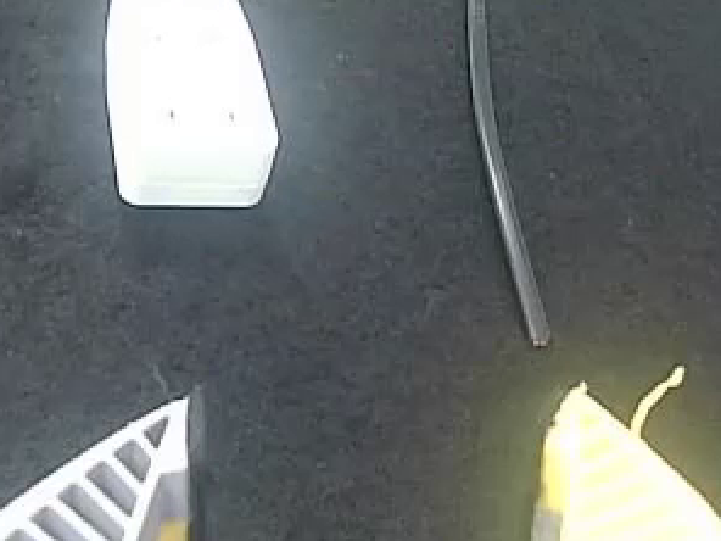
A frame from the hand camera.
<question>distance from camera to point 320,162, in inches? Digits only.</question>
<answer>10</answer>
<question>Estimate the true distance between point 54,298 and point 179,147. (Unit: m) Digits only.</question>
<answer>0.04</answer>
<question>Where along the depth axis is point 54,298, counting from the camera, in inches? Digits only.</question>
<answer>8</answer>
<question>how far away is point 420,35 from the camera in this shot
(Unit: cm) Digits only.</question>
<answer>28</answer>
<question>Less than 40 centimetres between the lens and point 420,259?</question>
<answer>yes</answer>
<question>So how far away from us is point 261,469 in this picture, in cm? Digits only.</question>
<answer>20</answer>
